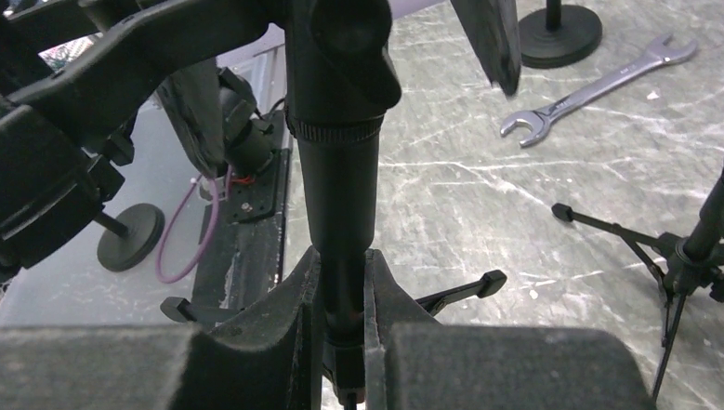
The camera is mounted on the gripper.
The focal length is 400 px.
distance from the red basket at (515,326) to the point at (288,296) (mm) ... no red basket visible
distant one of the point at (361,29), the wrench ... wrench
